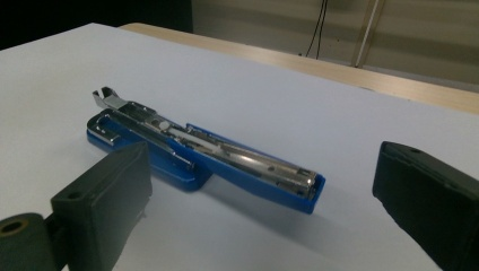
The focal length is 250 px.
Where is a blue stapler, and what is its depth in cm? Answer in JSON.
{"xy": [192, 154], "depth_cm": 17.6}
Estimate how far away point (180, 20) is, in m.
1.212
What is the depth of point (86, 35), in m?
0.456
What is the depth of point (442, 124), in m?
0.243
